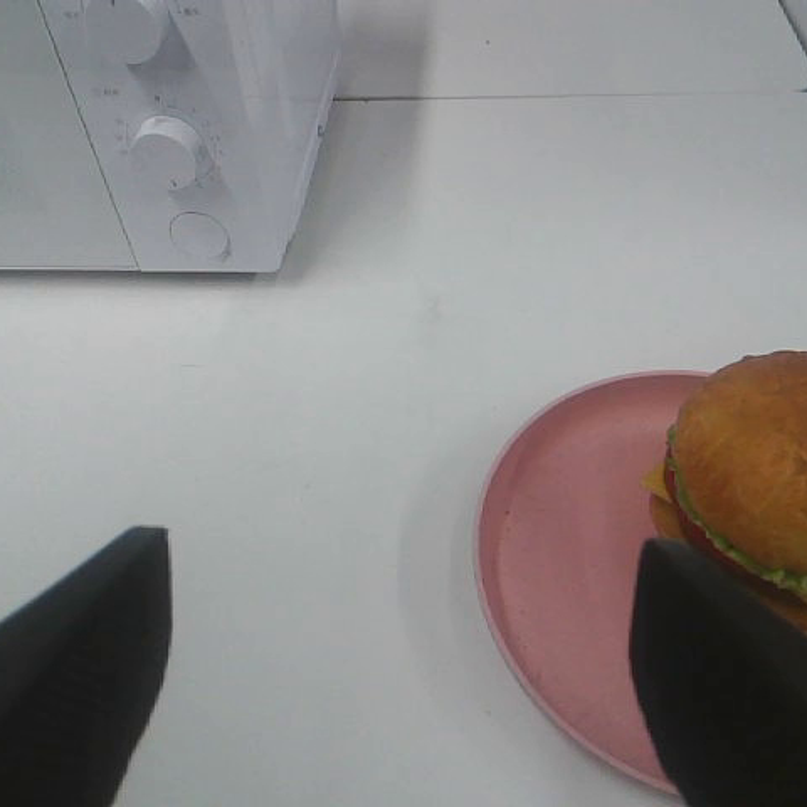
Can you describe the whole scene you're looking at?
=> I see a white surface with a pink plate on the right holding a burger with a golden bun, lettuce and other fillings. At the top left is part of a pale appliance with round knobs. Two dark gripper fingers show at the bottom of the view.
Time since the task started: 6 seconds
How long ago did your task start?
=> 6 seconds ago
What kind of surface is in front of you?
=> A plain white tabletop
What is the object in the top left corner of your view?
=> It is a white or light grey appliance with round control knobs, which looks like a toaster oven.
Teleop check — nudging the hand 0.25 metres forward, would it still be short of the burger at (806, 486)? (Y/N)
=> N
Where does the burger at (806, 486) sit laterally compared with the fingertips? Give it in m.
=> 0.138 right
